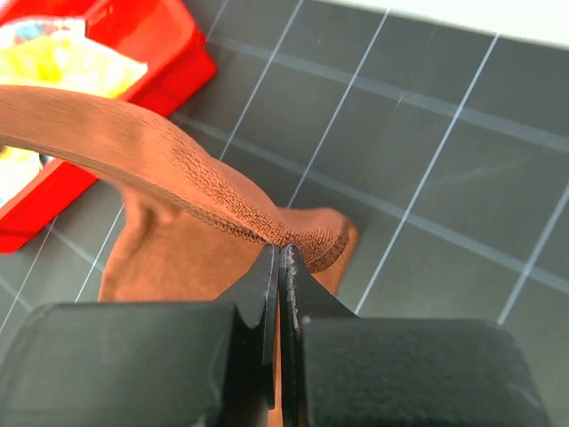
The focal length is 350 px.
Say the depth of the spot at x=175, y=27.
467 millimeters
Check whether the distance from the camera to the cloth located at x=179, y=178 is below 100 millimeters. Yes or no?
no
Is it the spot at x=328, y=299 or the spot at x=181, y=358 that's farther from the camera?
the spot at x=328, y=299
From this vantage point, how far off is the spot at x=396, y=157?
332 millimeters
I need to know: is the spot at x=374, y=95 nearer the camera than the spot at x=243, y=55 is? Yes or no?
yes
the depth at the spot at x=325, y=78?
374 millimeters
